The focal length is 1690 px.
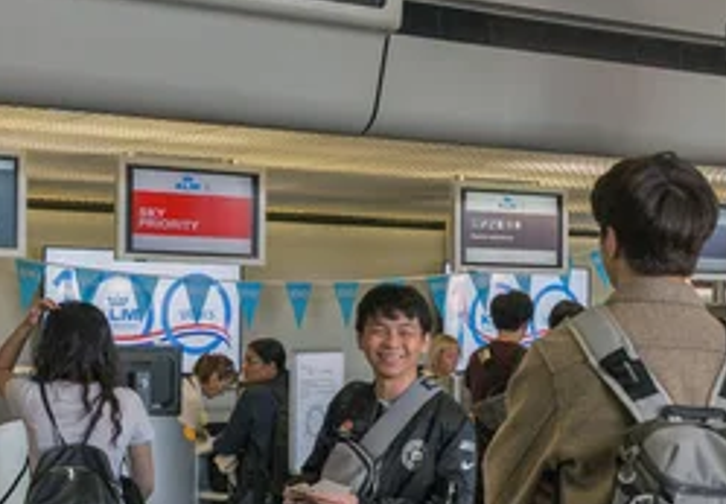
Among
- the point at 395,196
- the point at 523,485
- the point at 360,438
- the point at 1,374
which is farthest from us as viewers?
the point at 395,196

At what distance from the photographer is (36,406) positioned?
4.70m

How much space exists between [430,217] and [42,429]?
8.48 meters

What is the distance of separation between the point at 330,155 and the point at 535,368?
19.3 feet

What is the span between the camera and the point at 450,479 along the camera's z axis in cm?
394

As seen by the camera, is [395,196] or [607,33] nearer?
[607,33]

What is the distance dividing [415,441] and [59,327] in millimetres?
1253

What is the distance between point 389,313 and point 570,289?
9444 millimetres

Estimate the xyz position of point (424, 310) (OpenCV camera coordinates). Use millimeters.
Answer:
(146, 139, 4020)

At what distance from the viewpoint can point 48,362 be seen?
15.4 feet

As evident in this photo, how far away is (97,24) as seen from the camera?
638 centimetres

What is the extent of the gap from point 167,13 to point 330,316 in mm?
6737

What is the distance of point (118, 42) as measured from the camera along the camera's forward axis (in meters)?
6.43

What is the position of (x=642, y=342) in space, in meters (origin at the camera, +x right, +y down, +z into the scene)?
(0.42, 0.14, 2.54)

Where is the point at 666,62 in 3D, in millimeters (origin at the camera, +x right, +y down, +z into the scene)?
(1434, -900, 7927)

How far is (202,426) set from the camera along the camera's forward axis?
9041mm

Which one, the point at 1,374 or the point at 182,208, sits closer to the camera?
the point at 1,374

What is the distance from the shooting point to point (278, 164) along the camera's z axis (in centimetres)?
889

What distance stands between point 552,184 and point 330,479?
207 inches

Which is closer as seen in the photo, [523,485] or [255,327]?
[523,485]

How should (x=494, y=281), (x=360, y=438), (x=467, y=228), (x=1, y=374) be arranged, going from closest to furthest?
1. (x=360, y=438)
2. (x=1, y=374)
3. (x=467, y=228)
4. (x=494, y=281)

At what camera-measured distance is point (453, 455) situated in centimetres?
394

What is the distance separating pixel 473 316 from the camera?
42.4ft
